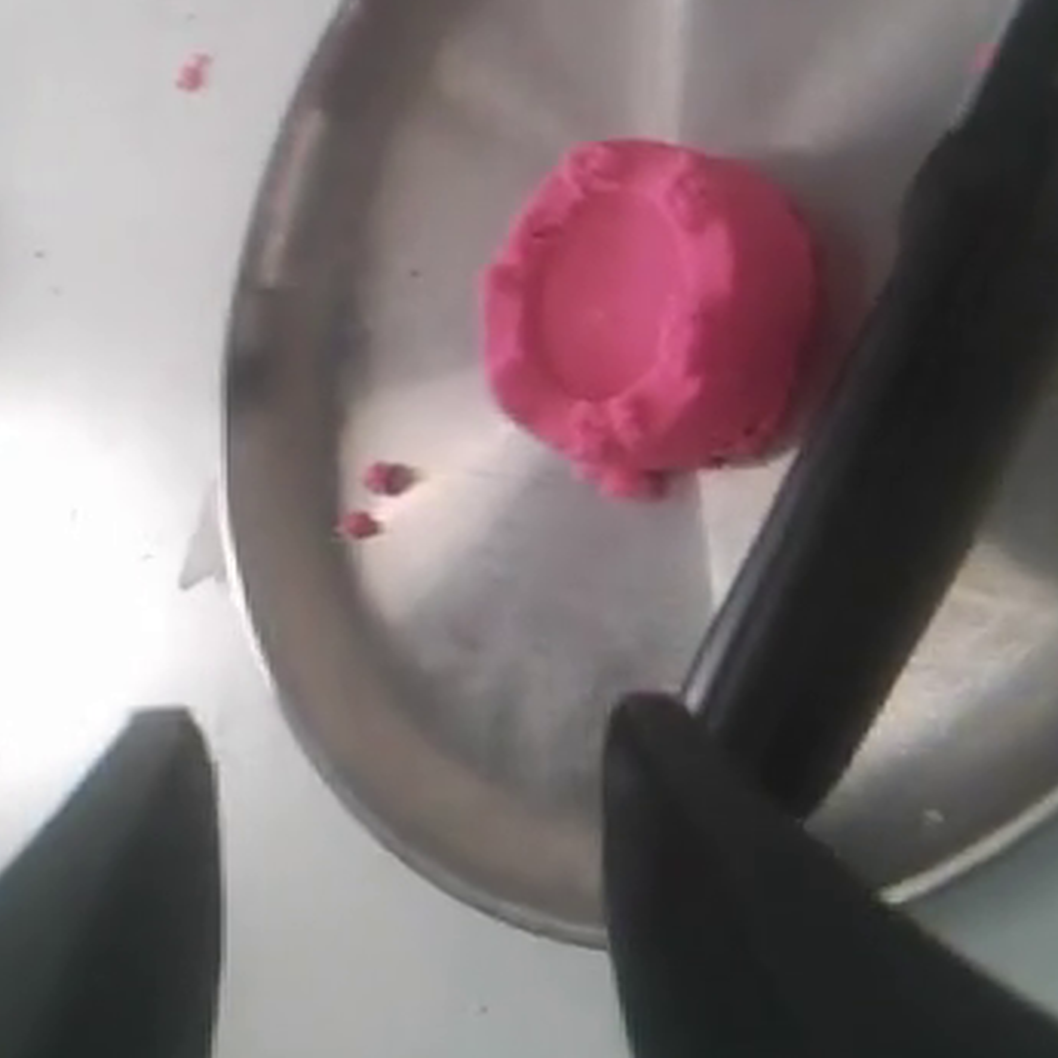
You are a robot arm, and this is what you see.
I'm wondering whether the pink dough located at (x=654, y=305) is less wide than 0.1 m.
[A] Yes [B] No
A
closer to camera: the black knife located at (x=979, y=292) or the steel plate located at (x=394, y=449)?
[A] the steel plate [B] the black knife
B
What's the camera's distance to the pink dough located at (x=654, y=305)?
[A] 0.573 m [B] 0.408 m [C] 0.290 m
C
